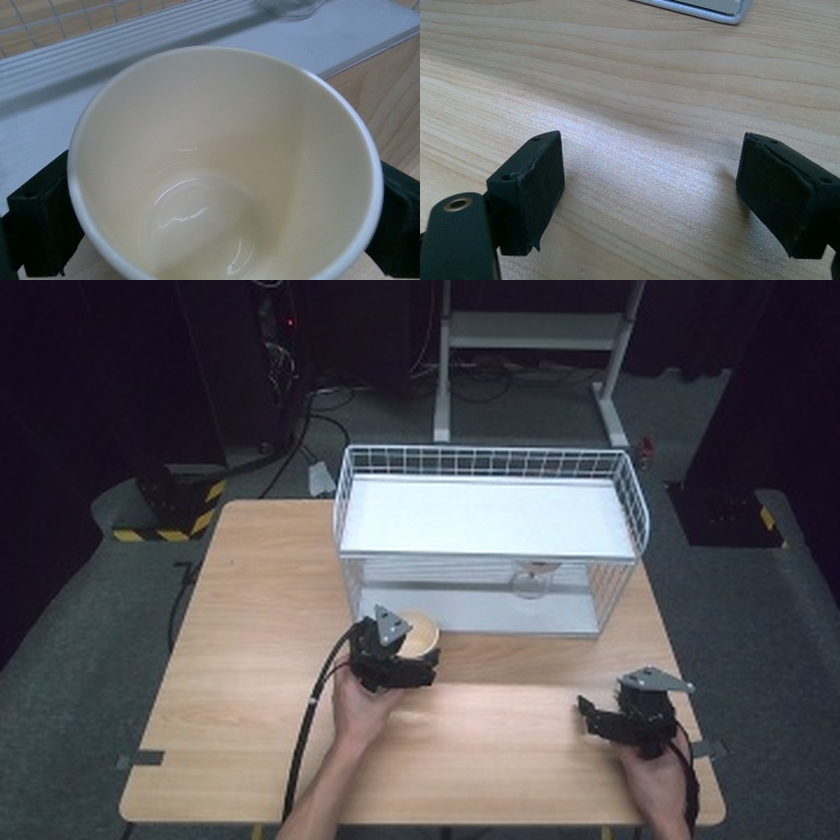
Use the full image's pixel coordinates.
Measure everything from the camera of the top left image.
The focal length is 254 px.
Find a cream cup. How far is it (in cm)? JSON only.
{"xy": [218, 175], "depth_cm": 12.5}
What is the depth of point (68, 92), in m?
0.18
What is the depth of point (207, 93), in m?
0.10
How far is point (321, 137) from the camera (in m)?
0.08
